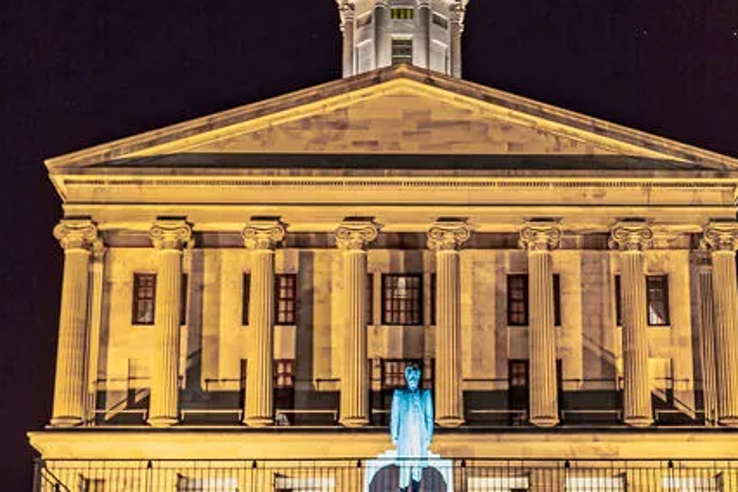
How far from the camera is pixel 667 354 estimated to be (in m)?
53.7

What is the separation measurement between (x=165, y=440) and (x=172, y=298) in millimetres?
6533

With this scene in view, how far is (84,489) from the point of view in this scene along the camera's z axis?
3942 cm

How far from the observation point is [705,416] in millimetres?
51420

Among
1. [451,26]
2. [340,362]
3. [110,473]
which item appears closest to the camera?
[110,473]

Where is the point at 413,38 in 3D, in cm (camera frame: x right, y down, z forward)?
(240, -1101, 7525)

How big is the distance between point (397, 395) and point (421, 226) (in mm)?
31258

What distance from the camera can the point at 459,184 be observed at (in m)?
53.9

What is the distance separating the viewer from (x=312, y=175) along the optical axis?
53.7 m

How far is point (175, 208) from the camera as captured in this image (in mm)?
54510

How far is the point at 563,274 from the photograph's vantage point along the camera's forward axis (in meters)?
54.3

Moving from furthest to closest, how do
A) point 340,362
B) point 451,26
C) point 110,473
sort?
point 451,26 > point 340,362 > point 110,473

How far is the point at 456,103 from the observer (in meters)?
55.9

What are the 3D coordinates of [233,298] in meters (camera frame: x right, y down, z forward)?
(-5.27, 2.07, 54.31)

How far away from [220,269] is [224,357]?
3697 mm

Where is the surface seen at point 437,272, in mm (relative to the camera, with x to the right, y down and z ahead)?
(2651, 1044, 53673)

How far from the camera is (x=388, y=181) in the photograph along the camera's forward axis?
5386 cm

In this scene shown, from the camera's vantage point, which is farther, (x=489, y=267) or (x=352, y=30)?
(x=352, y=30)

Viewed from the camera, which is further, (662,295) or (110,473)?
(662,295)

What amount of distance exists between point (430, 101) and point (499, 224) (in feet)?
19.5

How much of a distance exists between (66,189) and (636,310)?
888 inches

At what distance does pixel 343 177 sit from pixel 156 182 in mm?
7249

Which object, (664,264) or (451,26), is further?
(451,26)
